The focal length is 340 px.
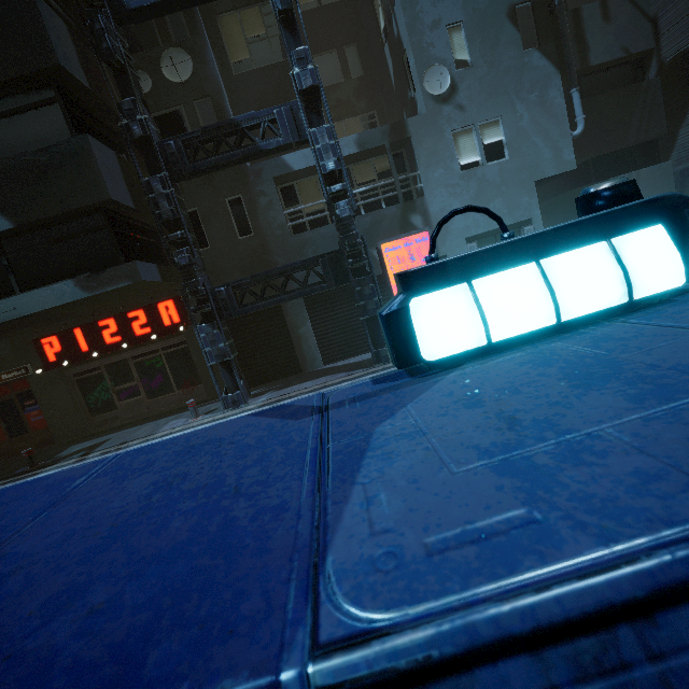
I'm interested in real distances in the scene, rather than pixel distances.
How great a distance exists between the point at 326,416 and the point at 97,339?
12.9 meters

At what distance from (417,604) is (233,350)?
34.3 feet

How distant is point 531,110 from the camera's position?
11234mm

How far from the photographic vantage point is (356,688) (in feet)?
1.31

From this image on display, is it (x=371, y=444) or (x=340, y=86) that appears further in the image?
(x=340, y=86)

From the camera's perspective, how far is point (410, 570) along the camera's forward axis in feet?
1.66

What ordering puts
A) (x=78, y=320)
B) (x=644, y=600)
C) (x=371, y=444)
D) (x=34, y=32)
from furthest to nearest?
1. (x=78, y=320)
2. (x=34, y=32)
3. (x=371, y=444)
4. (x=644, y=600)

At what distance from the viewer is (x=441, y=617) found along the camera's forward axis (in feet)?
1.40

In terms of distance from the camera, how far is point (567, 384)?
936 mm

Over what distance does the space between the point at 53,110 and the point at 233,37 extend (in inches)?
275

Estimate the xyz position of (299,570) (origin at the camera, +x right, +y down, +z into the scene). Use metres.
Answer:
(-0.07, 0.37, 0.57)

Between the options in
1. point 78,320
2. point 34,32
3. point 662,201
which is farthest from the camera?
point 78,320

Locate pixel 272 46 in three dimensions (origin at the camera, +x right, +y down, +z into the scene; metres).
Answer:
(-2.51, -10.43, 12.07)

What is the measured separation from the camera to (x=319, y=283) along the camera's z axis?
9.88 meters

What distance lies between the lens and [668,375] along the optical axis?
0.83 m

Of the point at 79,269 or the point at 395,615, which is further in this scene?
the point at 79,269

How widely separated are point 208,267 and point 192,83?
557cm

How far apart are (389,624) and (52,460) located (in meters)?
13.7

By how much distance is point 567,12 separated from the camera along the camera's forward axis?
1225 centimetres

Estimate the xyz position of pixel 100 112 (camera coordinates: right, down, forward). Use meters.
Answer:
(-6.84, -6.51, 9.66)

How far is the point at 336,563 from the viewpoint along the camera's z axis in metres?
0.56

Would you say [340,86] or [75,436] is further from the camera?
[340,86]

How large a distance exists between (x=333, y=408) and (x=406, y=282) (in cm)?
57
